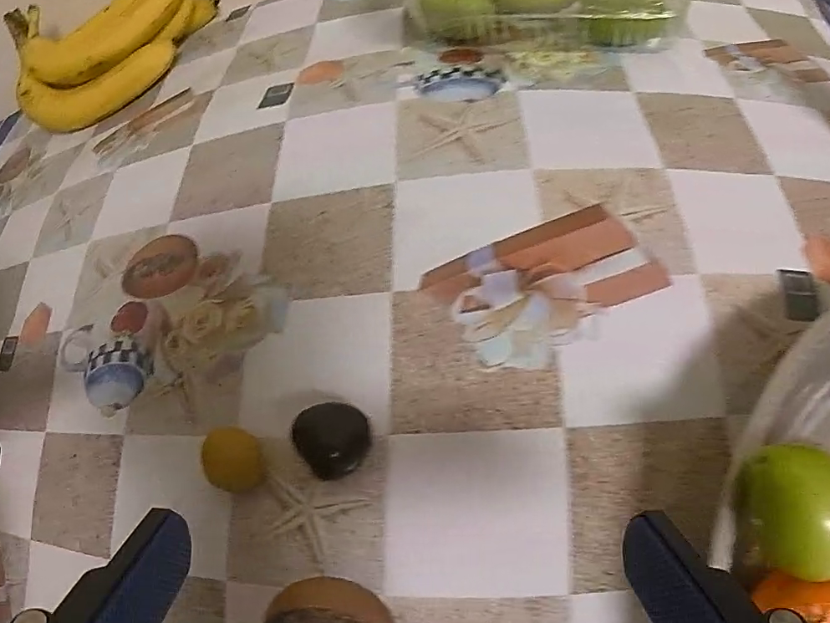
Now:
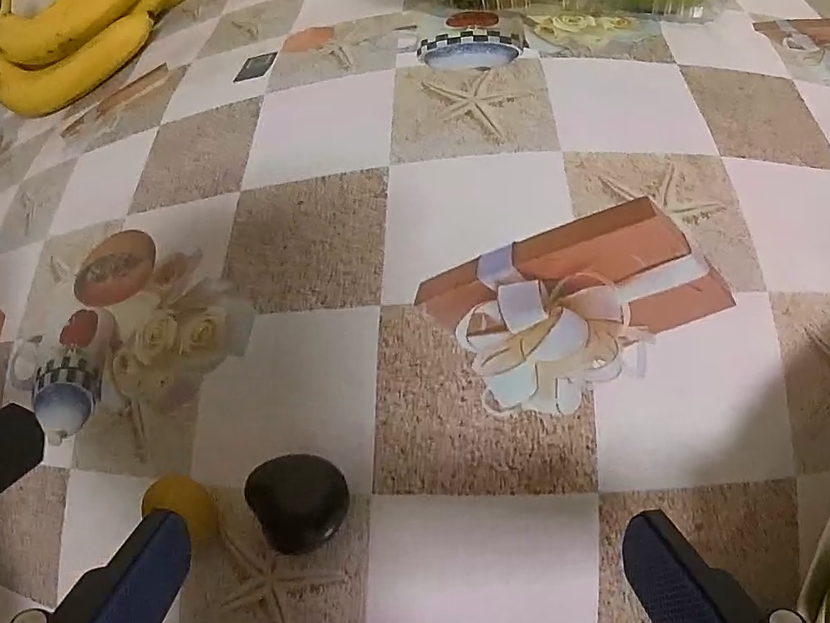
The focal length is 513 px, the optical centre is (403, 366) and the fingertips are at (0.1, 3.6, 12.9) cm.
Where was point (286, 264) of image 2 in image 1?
[313, 261]
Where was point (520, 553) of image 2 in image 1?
[506, 475]
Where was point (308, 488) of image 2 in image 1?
[341, 427]
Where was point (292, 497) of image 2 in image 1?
[329, 433]
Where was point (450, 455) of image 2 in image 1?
[449, 402]
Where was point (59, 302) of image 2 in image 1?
[108, 295]
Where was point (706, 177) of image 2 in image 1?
[651, 186]
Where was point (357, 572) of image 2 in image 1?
[378, 496]
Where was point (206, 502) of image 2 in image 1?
[255, 449]
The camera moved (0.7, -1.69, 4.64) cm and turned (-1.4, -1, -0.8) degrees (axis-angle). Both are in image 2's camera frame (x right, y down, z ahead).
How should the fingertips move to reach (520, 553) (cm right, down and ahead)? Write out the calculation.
Same point in image 1: (506, 475)
Lens distortion: too large to triangulate
Depth by eye ≈ 13.5 cm
Right of the camera ≈ 3.3 cm
Down from the camera ≈ 5.2 cm
From the fingertips = (right, down, depth) - fingertips = (3.3, 5.2, 13.5) - (0.1, 3.6, 12.9) = (3.2, 1.6, 0.6) cm
Between the fingers? maybe
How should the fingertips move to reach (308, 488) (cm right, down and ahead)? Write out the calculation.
Same point in image 1: (341, 427)
Lens distortion: small
With the camera's turn undone = (341, 427) rotated by (1.4, 1, 0.8) degrees = (349, 413)
Disparity in y = 413 - 488 = -75 px
Pixels from centre = 413 - 366 = 47 px
Depth = (focal length · move down - pixels from centre · move ahead) / disparity = (513 · (-1.69) - 47 · 4.64) / (-75) = (-866.97 - 218.08) / (-75) = -1085.05 / (-75) = 14.5 cm
Right of the camera = (x - centre x) · depth / focal length = (308 - 403) · 14.5 / 513 = -2.7 cm
Down from the camera = (y - centre y) · depth / focal length = (488 - 366) · 14.5 / 513 = 3.4 cm
From the fingertips = (right, down, depth) - fingertips = (-2.7, 3.4, 14.5) - (0.1, 3.6, 12.9) = (-2.8, -0.2, 1.6) cm
Between the fingers? maybe
